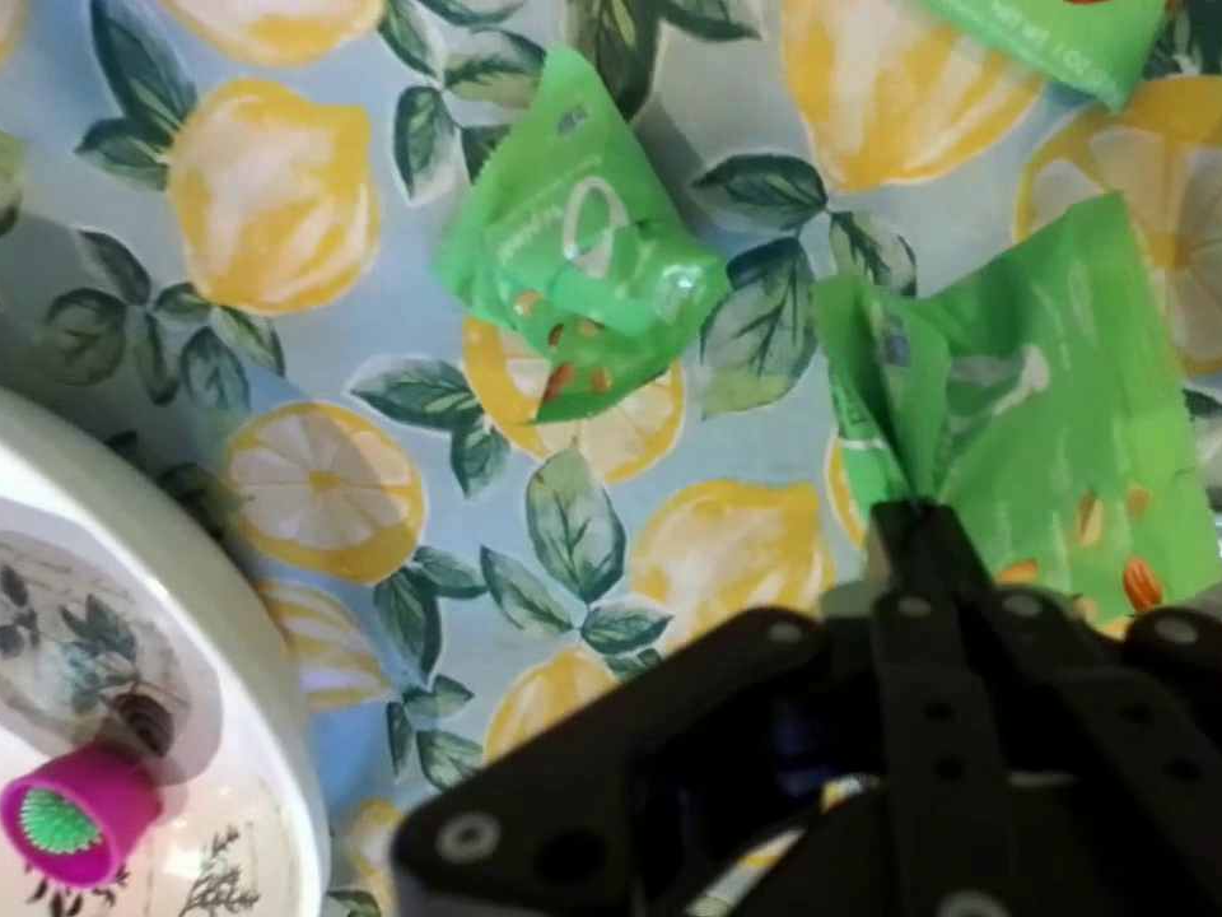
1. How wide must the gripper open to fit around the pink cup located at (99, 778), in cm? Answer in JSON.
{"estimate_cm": 5.3}
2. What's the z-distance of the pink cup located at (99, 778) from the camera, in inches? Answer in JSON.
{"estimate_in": 15.7}
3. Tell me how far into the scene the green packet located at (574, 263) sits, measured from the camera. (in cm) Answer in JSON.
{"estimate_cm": 24.5}
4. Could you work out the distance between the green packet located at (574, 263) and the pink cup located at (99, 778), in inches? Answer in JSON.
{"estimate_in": 13.2}
